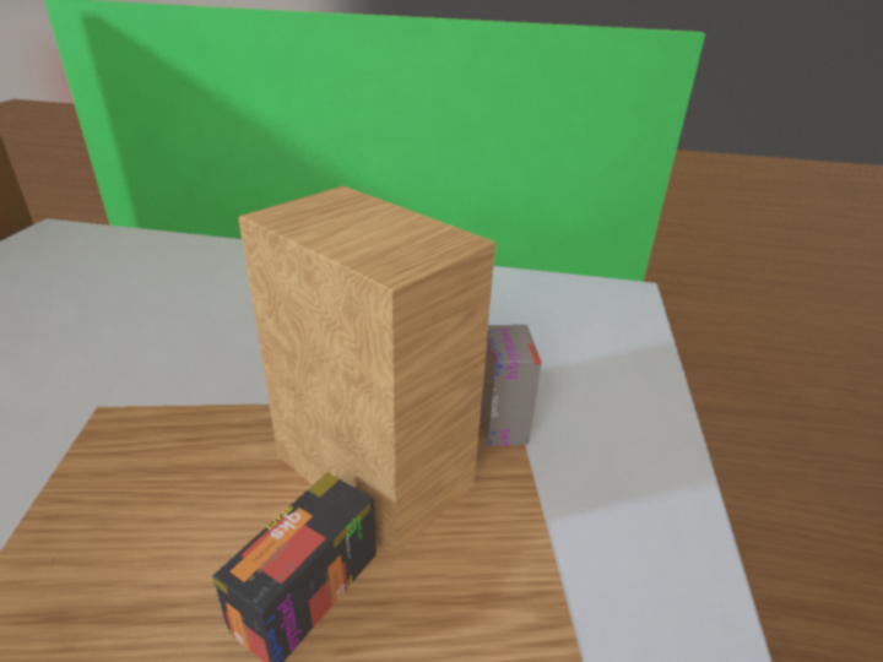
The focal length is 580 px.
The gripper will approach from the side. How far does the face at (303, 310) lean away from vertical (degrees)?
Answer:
0
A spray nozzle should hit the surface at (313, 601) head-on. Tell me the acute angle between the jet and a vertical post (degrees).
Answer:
90
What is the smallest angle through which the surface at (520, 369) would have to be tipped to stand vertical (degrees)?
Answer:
0
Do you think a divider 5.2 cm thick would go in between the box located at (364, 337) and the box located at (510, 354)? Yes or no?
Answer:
No
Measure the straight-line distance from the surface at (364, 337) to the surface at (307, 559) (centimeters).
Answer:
10.2
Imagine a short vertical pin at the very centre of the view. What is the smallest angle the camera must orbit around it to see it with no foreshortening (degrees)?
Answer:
33
